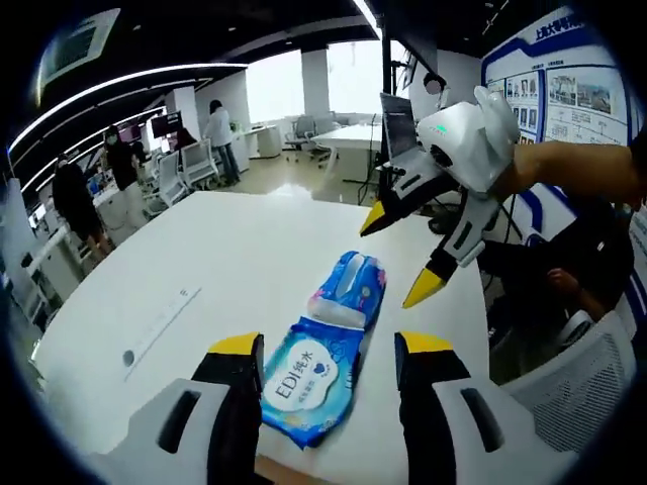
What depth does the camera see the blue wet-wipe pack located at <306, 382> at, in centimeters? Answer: Depth: 22.3 centimeters.
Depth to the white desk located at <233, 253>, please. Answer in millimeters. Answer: It's roughly 496 millimeters from the lens.
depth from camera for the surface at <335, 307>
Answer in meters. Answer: It's about 0.300 meters away.
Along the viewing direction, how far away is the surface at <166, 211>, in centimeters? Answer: Estimated at 76.6 centimeters.
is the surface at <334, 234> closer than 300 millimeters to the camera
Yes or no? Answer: No.
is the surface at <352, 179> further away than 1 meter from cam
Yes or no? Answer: Yes.
